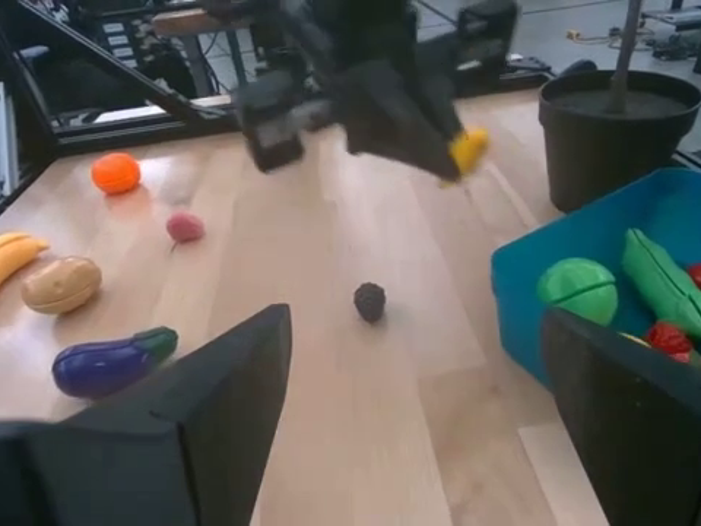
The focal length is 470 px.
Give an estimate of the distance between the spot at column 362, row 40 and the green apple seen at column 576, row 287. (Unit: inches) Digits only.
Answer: 7.7
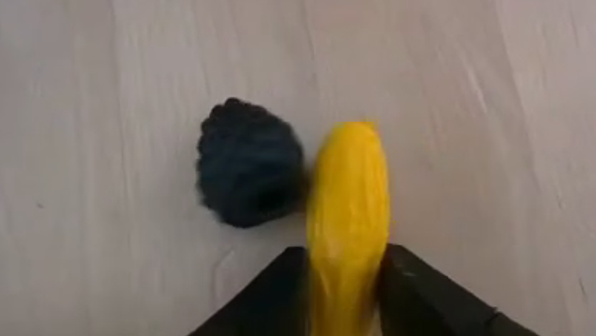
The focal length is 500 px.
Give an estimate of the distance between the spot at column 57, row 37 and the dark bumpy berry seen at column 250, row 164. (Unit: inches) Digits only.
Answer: 1.8
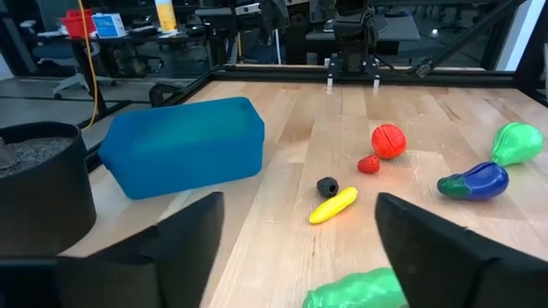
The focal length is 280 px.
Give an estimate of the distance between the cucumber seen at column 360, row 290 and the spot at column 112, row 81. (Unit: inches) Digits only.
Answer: 162.8
